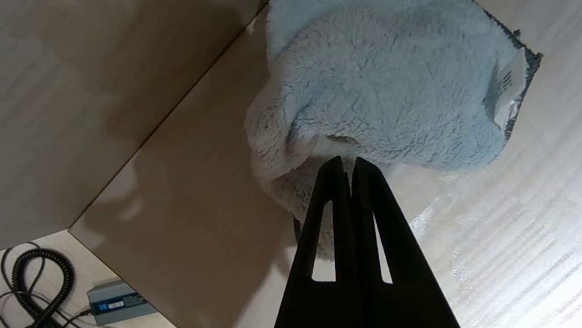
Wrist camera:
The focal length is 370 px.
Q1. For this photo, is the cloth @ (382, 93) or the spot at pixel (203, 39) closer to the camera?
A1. the cloth @ (382, 93)

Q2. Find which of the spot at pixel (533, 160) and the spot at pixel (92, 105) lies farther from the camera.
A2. the spot at pixel (533, 160)

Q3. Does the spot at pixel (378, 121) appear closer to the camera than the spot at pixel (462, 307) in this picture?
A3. yes

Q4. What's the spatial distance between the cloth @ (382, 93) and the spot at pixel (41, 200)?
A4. 6.4 inches

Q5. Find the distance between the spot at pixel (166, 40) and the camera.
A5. 6.5 inches

